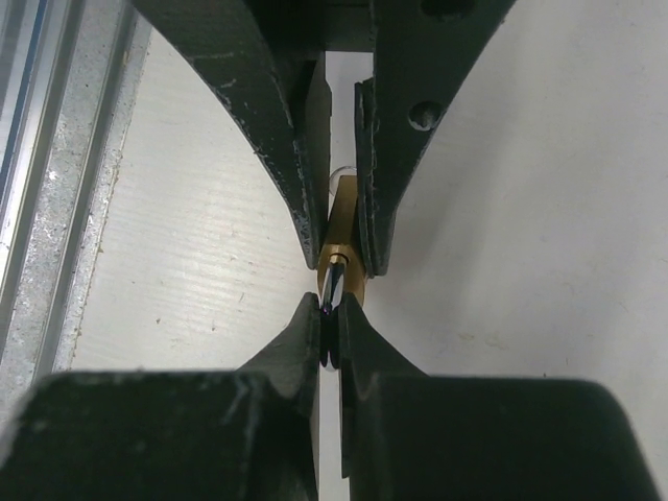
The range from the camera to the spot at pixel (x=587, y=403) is 1.3 in.
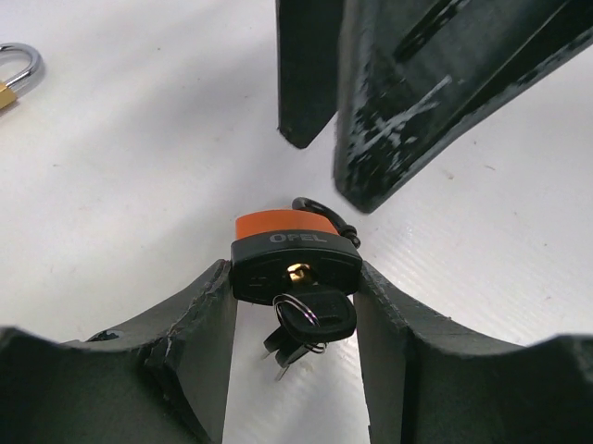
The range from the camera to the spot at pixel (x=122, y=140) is 8.7 in.
